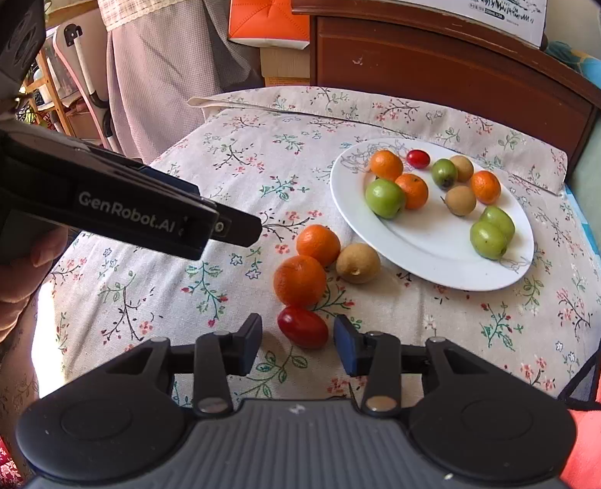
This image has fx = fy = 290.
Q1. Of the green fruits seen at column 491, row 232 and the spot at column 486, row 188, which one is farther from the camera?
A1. It's the spot at column 486, row 188.

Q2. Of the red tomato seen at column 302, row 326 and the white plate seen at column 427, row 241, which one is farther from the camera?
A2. It's the white plate.

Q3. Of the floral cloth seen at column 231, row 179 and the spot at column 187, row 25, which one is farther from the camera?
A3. It's the spot at column 187, row 25.

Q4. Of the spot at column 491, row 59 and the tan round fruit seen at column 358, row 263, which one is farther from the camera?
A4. It's the spot at column 491, row 59.

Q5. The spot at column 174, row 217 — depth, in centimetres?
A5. I'd say 9.2 cm.

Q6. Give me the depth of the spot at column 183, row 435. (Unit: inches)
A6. Its depth is about 1.7 in.

